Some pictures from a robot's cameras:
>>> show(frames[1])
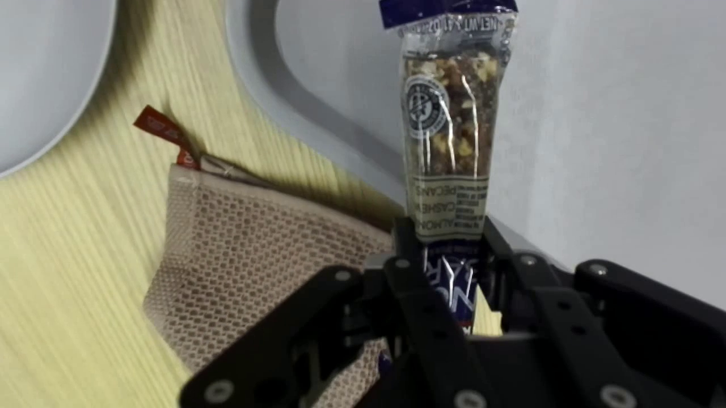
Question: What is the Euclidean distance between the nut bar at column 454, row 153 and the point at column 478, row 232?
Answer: 31mm.

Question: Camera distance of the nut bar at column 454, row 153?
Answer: 141mm.

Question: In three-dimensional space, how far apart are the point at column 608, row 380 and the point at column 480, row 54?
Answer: 97mm.

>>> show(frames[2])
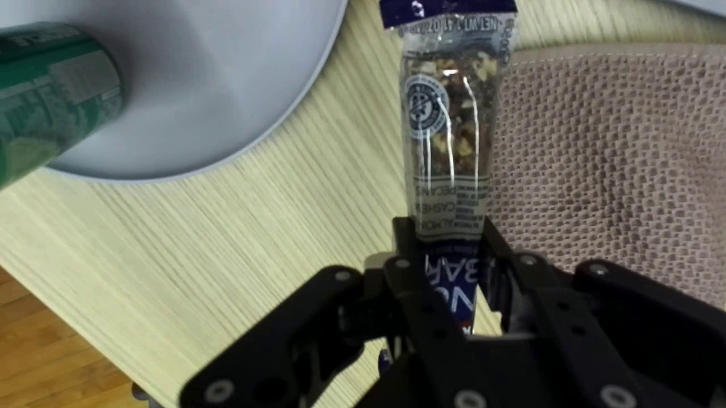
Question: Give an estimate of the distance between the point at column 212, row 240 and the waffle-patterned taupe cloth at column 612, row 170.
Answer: 237mm.

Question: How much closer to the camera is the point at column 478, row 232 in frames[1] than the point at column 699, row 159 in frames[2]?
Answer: 51mm.

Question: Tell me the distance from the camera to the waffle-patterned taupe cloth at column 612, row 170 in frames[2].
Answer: 207mm.

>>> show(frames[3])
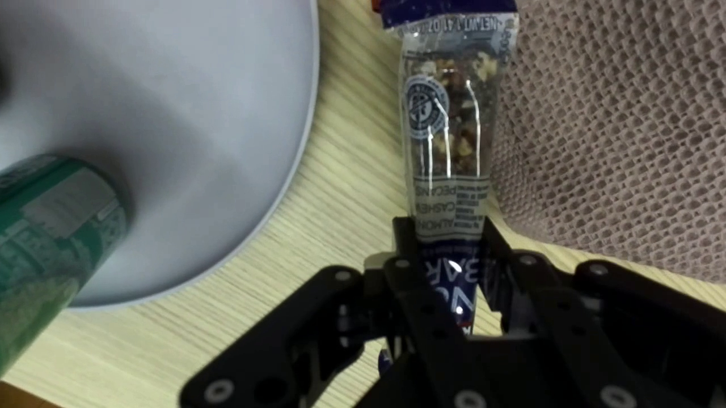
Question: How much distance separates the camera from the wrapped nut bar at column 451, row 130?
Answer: 139mm.

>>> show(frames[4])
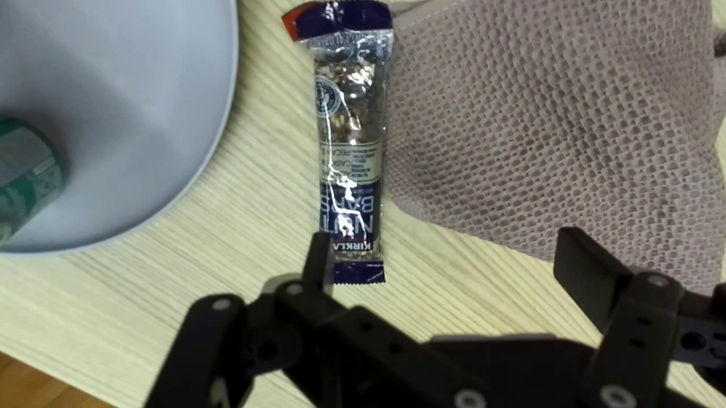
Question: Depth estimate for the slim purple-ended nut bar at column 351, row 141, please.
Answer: 212mm.

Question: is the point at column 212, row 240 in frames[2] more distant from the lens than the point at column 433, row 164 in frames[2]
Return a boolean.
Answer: True

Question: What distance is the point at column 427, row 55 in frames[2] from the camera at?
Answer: 133mm.

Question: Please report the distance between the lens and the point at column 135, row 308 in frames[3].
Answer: 235mm.

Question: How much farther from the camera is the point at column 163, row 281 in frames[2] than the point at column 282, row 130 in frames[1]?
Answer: 63mm.

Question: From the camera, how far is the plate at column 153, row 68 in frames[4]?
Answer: 208mm.

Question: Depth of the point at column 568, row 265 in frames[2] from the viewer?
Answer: 222mm.

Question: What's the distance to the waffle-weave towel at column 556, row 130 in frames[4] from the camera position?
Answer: 200mm.

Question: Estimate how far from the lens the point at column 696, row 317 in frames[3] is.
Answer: 100mm.

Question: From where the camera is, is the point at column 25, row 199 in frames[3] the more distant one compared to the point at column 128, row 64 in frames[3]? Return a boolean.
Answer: False

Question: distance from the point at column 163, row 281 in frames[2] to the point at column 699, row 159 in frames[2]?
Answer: 324mm.

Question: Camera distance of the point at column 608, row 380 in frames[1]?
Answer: 73mm.

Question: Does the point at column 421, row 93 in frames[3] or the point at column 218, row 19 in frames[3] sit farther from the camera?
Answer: The point at column 218, row 19 in frames[3].

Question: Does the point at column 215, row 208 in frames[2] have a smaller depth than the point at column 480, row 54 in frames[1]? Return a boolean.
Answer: False

